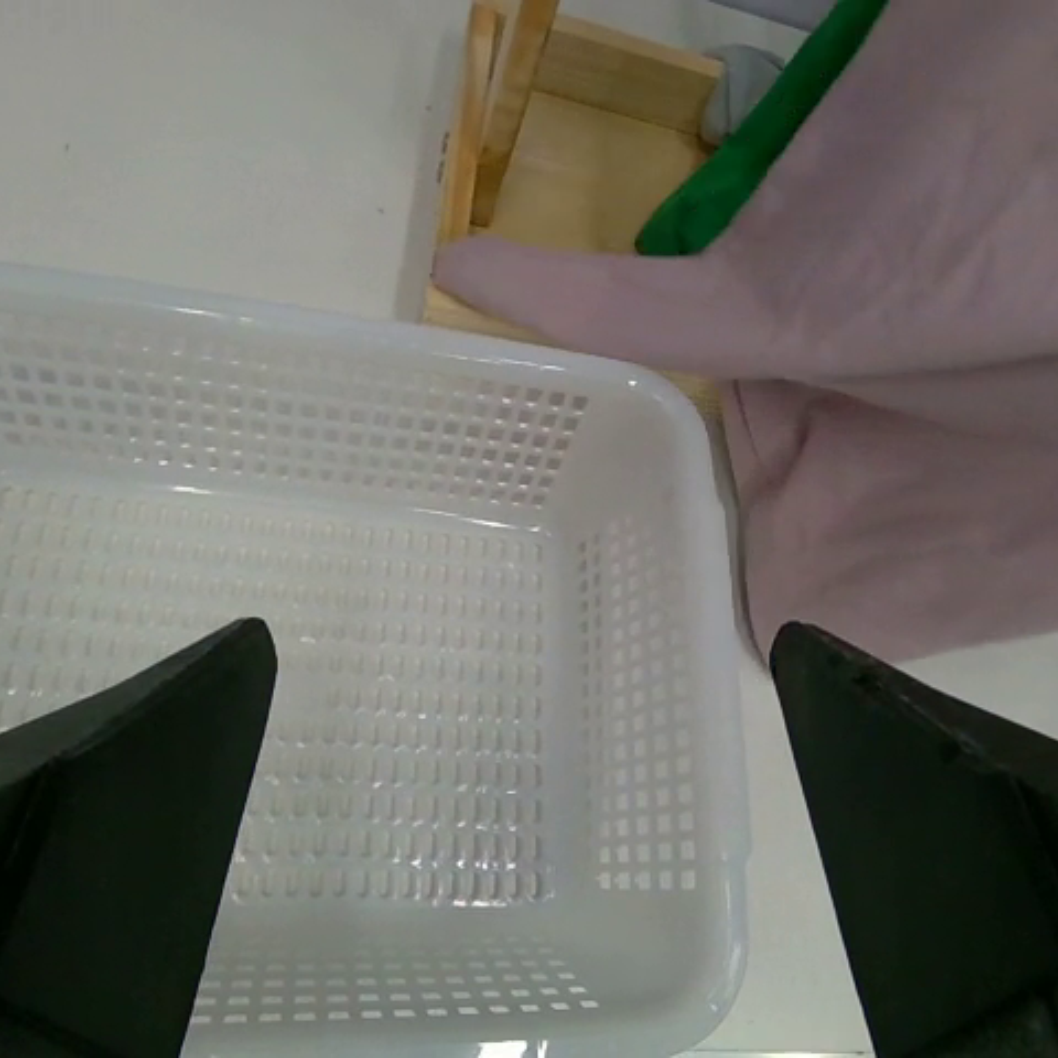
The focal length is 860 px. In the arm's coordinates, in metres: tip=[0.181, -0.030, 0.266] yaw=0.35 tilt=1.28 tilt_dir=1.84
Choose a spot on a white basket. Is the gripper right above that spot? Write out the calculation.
White basket: pixel (89, 472)
Spot straight below the gripper: (385, 801)
Error right in the image ≈ -0.146 m
Error up in the image ≈ 0.137 m
Image right, in the arm's axes = (cos(yaw), sin(yaw)) = (cos(0.35), sin(0.35)) = (0.939, 0.343)
Image up, in the arm's axes = (-sin(yaw), cos(yaw)) = (-0.343, 0.939)
Move = error right · image right + error up · image up = -0.146 · (0.939, 0.343) + 0.137 · (-0.343, 0.939) = (-0.184, 0.079) m
Goal = tip + move = (0.181, -0.030) + (-0.184, 0.079) = (-0.003, 0.049) m
Length of the move = √((-0.184)² + 0.079²) = 0.200 m
Lined up (within 0.02 m)? 0.200 ≥ 0.02, so no
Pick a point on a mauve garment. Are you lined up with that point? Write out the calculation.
Mauve garment: pixel (970, 303)
Spot straight below the gripper: (385, 801)
Error right in the image ≈ 0.193 m
Error up in the image ≈ 0.174 m
Image right, in the arm's axes = (cos(yaw), sin(yaw)) = (cos(0.35), sin(0.35)) = (0.939, 0.343)
Image up, in the arm's axes = (-sin(yaw), cos(yaw)) = (-0.343, 0.939)
Move = error right · image right + error up · image up = 0.193 · (0.939, 0.343) + 0.174 · (-0.343, 0.939) = (0.122, 0.230) m
Goal = tip + move = (0.181, -0.030) + (0.122, 0.230) = (0.303, 0.200) m
Length of the move = √(0.122² + 0.230²) = 0.260 m
Lined up (within 0.02 m)? 0.260 ≥ 0.02, so no
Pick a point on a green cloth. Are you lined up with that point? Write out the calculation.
Green cloth: pixel (693, 219)
Spot straight below the gripper: (385, 801)
Error right in the image ≈ 0.151 m
Error up in the image ≈ 0.334 m
Image right, in the arm's axes = (cos(yaw), sin(yaw)) = (cos(0.35), sin(0.35)) = (0.939, 0.343)
Image up, in the arm's axes = (-sin(yaw), cos(yaw)) = (-0.343, 0.939)
Move = error right · image right + error up · image up = 0.151 · (0.939, 0.343) + 0.334 · (-0.343, 0.939) = (0.027, 0.365) m
Goal = tip + move = (0.181, -0.030) + (0.027, 0.365) = (0.208, 0.335) m
Length of the move = √(0.027² + 0.365²) = 0.366 m
Lined up (within 0.02 m)? 0.366 ≥ 0.02, so no
